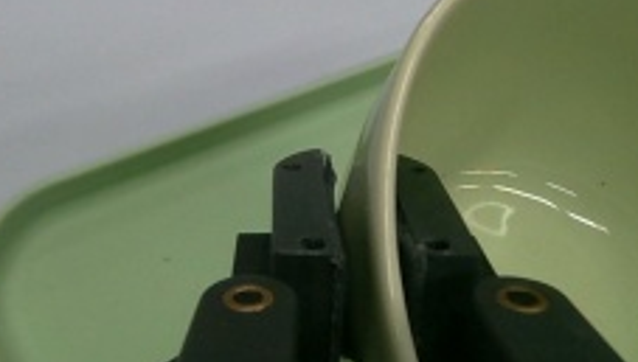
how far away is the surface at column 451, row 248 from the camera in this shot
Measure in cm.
The depth is 7.1 cm.
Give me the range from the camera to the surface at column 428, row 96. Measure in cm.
I'd say 11.5 cm.
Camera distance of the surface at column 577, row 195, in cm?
13.9 cm from the camera.
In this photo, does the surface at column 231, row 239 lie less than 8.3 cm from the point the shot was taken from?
No
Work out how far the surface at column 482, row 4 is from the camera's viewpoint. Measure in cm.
Maybe 9.9 cm.
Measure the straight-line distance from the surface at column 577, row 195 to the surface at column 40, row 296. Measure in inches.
5.7 in or so.
